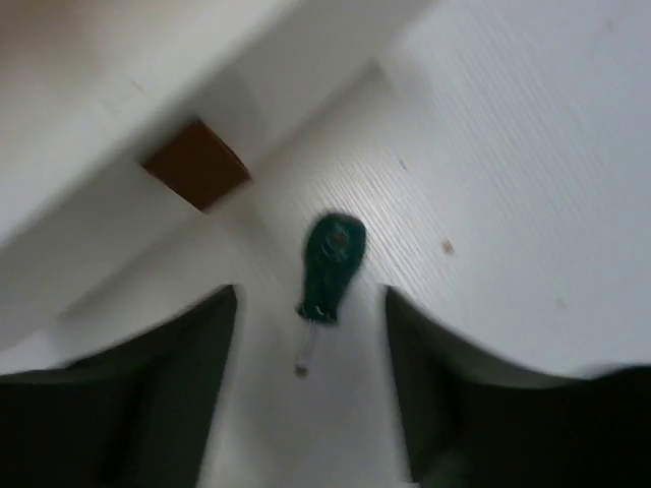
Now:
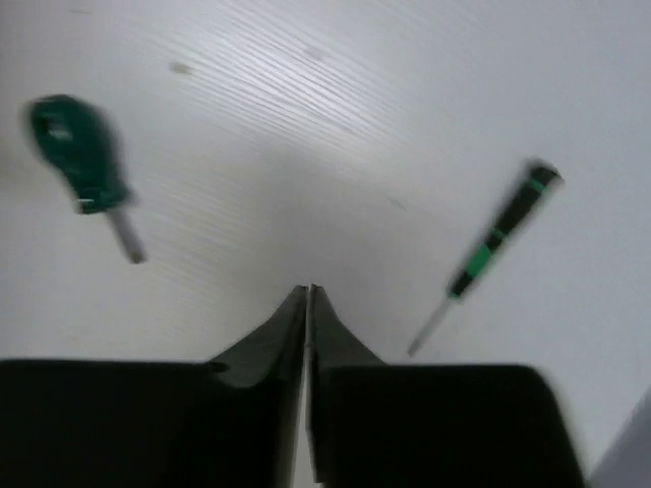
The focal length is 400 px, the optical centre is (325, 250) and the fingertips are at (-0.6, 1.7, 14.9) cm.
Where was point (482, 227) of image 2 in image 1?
out of view
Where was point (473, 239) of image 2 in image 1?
out of view
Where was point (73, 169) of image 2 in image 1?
[327, 281]
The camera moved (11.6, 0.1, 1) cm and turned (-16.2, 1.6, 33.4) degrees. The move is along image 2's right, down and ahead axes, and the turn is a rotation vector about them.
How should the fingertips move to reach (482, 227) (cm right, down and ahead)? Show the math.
In image 1: out of view, so can't triangulate
Depth by eye ≈ 25.2 cm
Right of the camera = (x - centre x) * depth / focal length = (482 - 325) * 25.2 / 400 = 9.9 cm
Down from the camera = (y - centre y) * depth / focal length = (227 - 250) * 25.2 / 400 = -1.4 cm
Offset = (right, down, depth) - fingertips = (9.9, -1.4, 25.2) - (-0.6, 1.7, 14.9) = (10.5, -3.1, 10.3) cm
Between the fingers? no
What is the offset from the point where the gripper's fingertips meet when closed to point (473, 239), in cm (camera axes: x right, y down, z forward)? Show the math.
In image 1: out of view, so can't triangulate
Depth by eye ≈ 25.4 cm
Right of the camera = (x - centre x) * depth / focal length = (473 - 325) * 25.4 / 400 = 9.4 cm
Down from the camera = (y - centre y) * depth / focal length = (239 - 250) * 25.4 / 400 = -0.7 cm
Offset = (right, down, depth) - fingertips = (9.4, -0.7, 25.4) - (-0.6, 1.7, 14.9) = (10.0, -2.4, 10.5) cm
Between the fingers? no
